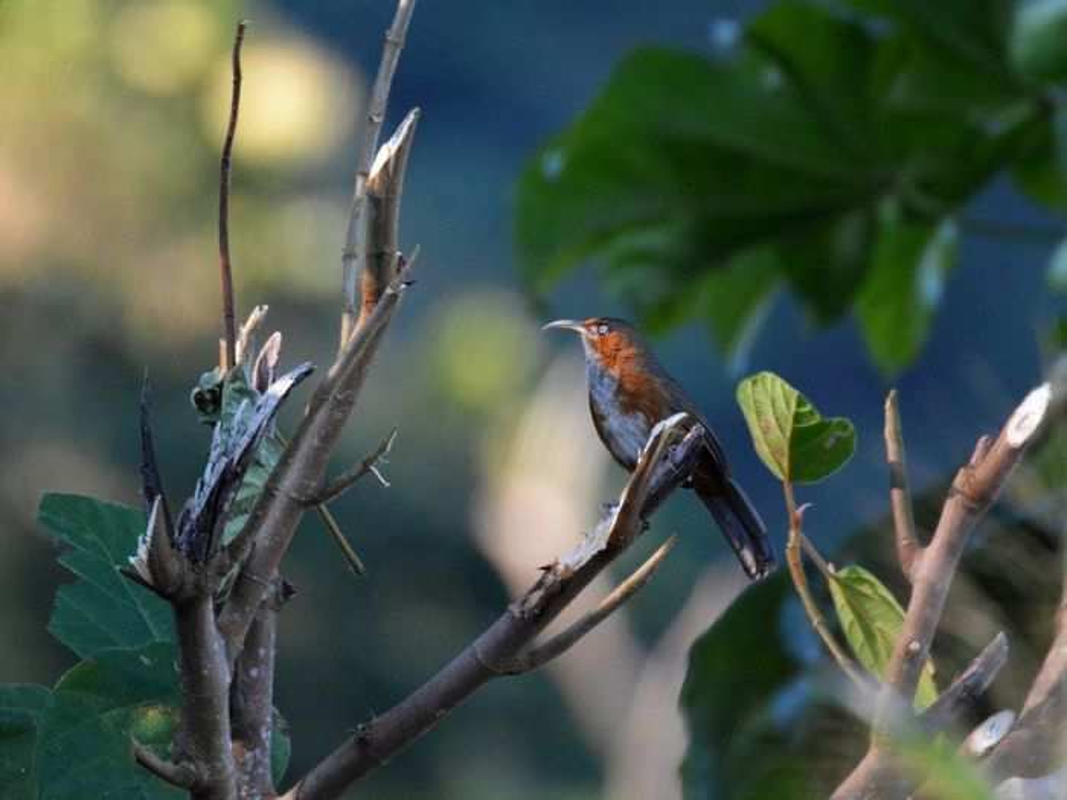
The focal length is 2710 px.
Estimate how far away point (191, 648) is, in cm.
175.2
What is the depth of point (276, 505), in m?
1.832
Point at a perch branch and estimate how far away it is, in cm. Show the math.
Position in the image: (509, 622)
Endpoints: (290, 799), (701, 433)
Apparent span = sqrt((701 - 290)**2 + (799 - 433)**2) = 550 px
Actual span ~ 36.5 cm
Distance from the camera = focal length * actual span / apparent span = 2710 * 36.5 / 550 = 179.8 cm
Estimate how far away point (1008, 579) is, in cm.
227.6
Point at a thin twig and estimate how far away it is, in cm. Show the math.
Position in the image: (224, 203)
Endpoints: (224, 371), (243, 20)
Apparent span = sqrt((243 - 224)**2 + (371 - 20)**2) = 352 px
Actual span ~ 24.9 cm
Distance from the camera = focal length * actual span / apparent span = 2710 * 24.9 / 352 = 191.7 cm
